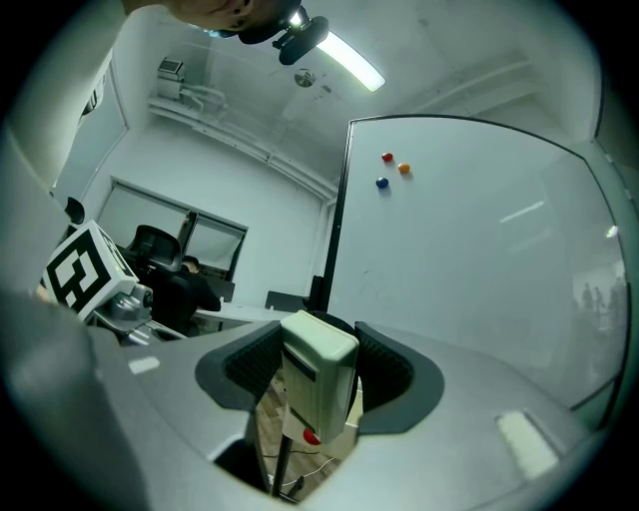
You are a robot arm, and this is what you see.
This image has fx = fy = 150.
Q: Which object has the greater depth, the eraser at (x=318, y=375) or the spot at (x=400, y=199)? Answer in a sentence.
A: That's the spot at (x=400, y=199).
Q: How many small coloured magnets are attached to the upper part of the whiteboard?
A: Three magnets
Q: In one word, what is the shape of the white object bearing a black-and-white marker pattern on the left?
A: Cube
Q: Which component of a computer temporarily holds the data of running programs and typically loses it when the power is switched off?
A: Random-access memory (RAM)
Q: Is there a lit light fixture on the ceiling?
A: Yes, there is.
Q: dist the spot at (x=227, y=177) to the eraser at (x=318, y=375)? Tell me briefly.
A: Approximately 2.38 meters.
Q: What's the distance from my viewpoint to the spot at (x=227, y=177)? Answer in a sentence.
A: It's roughly 1.76 meters from the lens.
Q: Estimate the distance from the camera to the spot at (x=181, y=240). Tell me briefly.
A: Maybe 1.53 meters.
